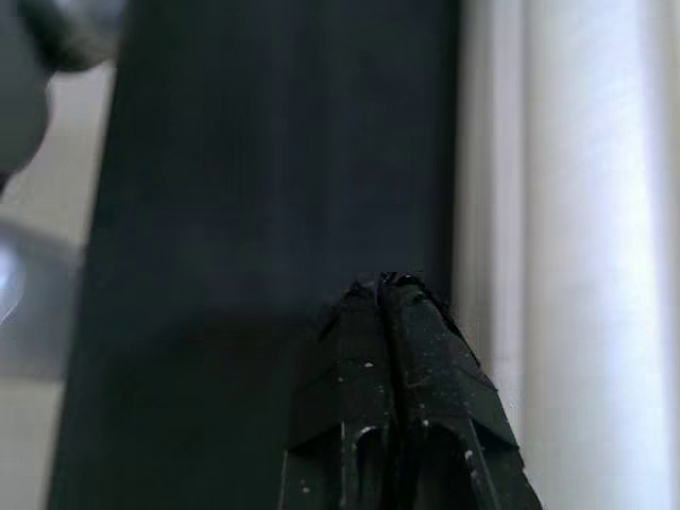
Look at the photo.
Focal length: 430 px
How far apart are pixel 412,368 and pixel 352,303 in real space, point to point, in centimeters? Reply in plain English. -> The distance from pixel 412,368 to pixel 352,303 is 2 cm.
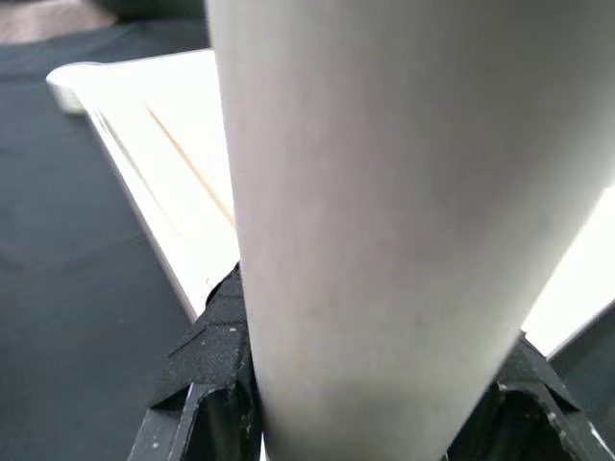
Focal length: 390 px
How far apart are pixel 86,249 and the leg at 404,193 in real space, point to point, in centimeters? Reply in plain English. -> The distance from pixel 86,249 to the leg at 404,193 is 24 cm.
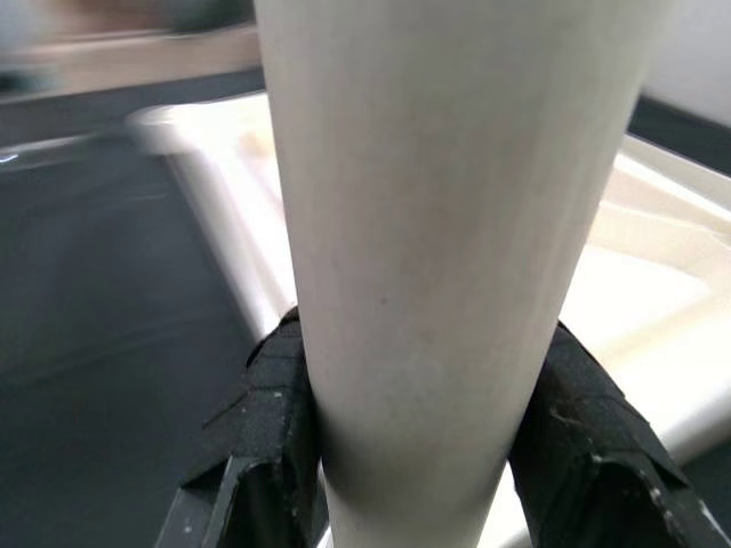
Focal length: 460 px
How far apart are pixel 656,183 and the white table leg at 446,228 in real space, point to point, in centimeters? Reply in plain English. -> The distance from pixel 656,183 to the white table leg at 446,228 is 34 cm.
